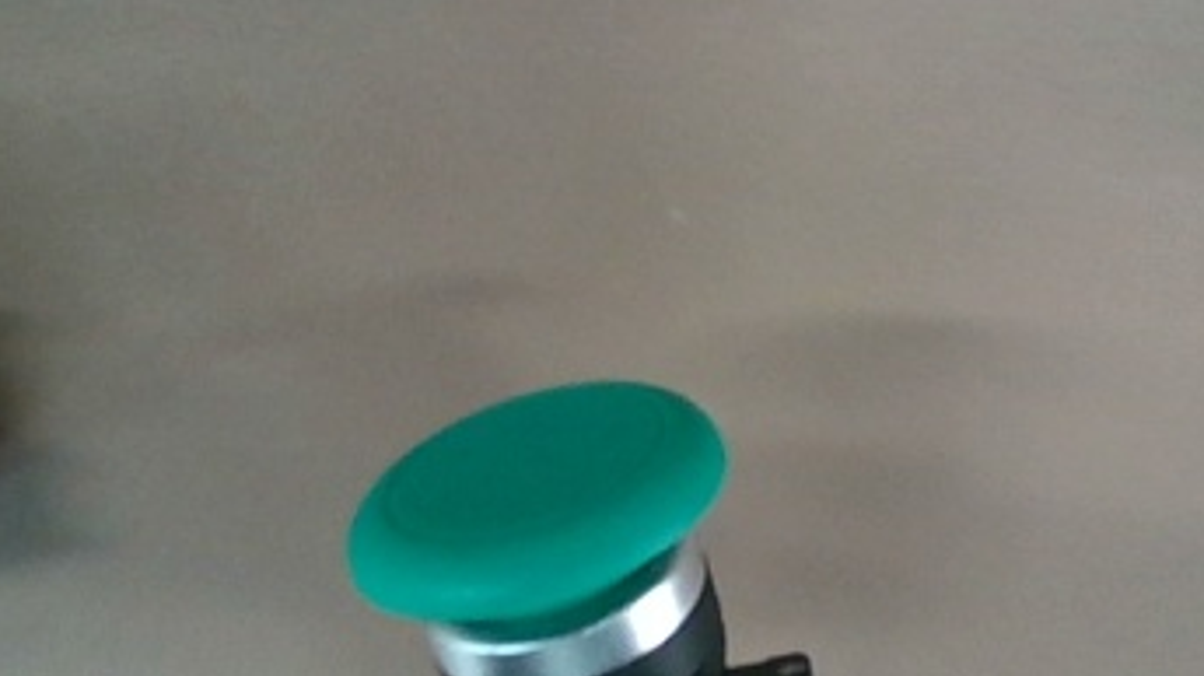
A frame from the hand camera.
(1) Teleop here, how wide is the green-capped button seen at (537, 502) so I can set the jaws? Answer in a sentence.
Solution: I'd estimate 3.7 cm.
